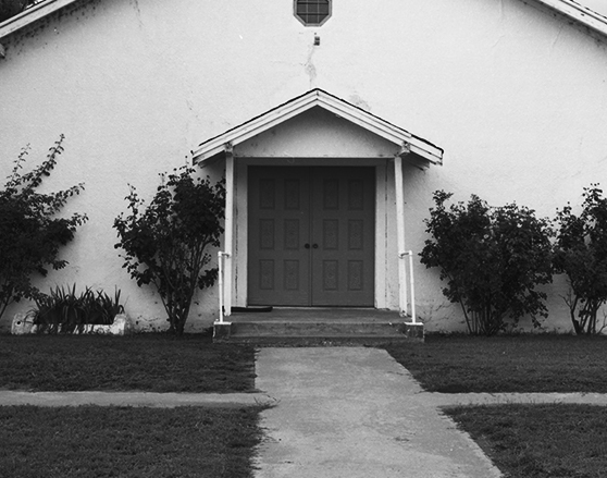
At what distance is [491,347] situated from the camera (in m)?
13.5

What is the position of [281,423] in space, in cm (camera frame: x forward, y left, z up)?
(849, 20, -164)

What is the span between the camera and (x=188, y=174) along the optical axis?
49.6 feet

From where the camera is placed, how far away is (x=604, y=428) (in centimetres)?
808

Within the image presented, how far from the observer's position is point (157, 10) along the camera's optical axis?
15625 mm

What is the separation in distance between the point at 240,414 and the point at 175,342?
212 inches

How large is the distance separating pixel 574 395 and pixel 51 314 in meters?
8.67

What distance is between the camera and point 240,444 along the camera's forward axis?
7.62 m

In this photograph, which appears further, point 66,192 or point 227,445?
point 66,192

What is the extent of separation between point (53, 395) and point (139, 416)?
4.85 feet

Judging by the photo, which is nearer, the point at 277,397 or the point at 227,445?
the point at 227,445

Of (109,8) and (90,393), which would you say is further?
(109,8)

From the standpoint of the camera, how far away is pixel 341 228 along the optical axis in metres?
16.0

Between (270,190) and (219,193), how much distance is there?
1.15m

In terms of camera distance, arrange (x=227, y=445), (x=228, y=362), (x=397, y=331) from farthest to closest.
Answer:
1. (x=397, y=331)
2. (x=228, y=362)
3. (x=227, y=445)

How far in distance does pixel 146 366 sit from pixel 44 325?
439 cm

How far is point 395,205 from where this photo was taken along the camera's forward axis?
617 inches

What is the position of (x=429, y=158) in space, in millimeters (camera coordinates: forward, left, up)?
(14717, -1951, 1254)

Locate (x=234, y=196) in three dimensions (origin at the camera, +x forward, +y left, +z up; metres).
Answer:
(15.47, 1.14, 0.70)

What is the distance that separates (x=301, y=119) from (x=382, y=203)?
2149mm

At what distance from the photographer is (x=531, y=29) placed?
15.8m

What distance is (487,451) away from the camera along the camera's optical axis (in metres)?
7.54

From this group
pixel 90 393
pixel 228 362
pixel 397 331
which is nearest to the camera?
pixel 90 393
